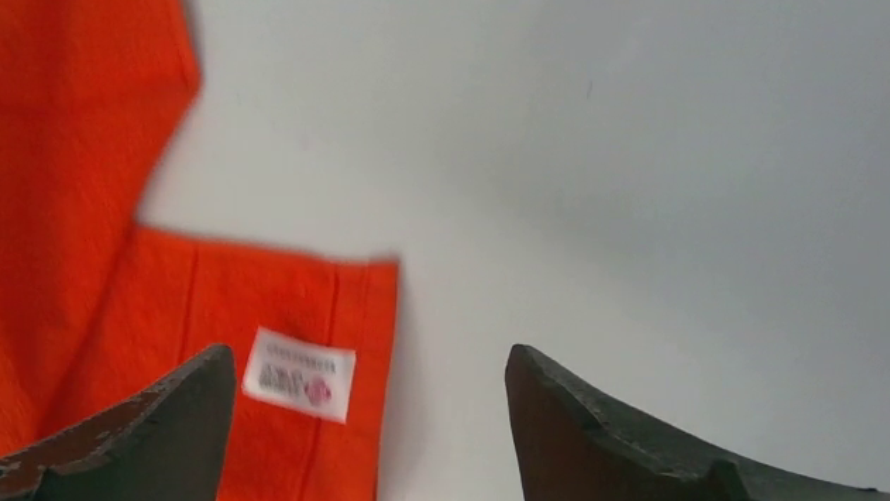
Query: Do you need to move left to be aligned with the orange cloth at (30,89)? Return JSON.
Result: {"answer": true}
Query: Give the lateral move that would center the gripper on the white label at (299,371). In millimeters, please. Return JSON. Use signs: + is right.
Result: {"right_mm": -34}
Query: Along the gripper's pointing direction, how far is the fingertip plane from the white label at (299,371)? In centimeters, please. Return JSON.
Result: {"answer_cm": 6.5}
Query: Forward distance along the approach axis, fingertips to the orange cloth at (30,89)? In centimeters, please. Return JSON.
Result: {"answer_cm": 17.6}
